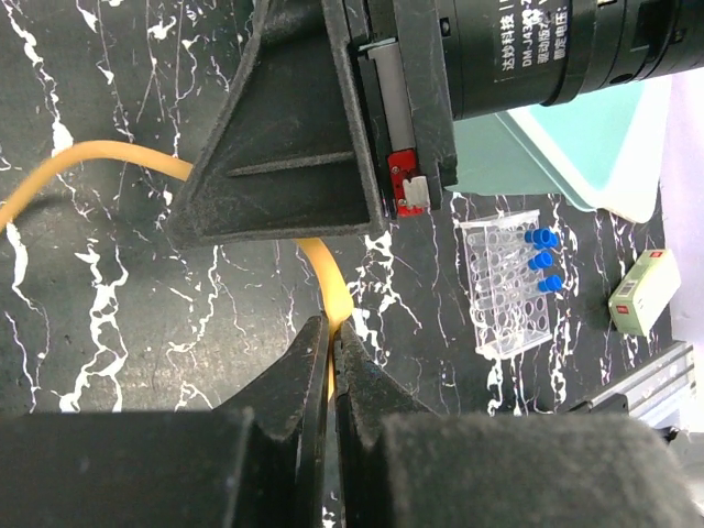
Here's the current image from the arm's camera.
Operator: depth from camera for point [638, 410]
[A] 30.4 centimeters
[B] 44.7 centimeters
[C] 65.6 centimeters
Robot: C
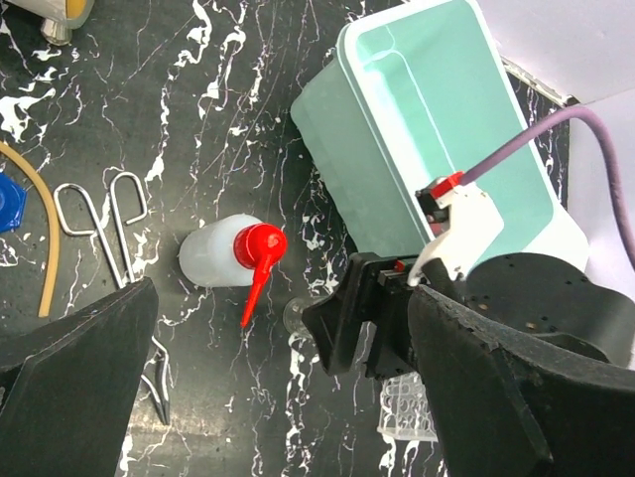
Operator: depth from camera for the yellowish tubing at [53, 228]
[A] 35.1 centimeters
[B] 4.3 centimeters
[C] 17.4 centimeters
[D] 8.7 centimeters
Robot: A
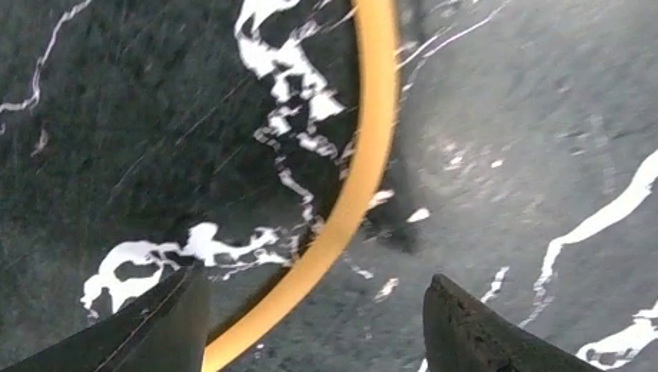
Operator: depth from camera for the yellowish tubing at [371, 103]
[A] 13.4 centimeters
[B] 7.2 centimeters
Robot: A
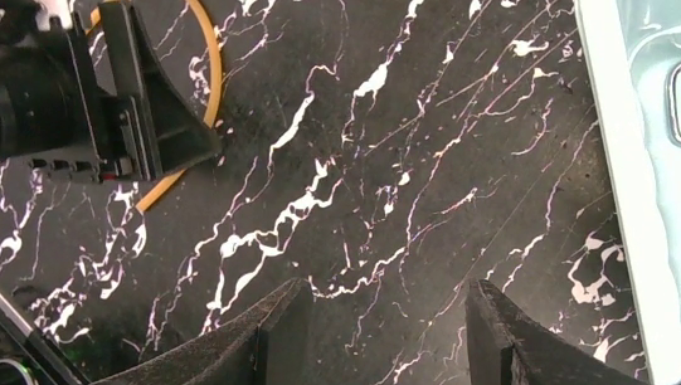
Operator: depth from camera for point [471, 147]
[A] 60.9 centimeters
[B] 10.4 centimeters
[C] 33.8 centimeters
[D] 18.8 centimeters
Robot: C
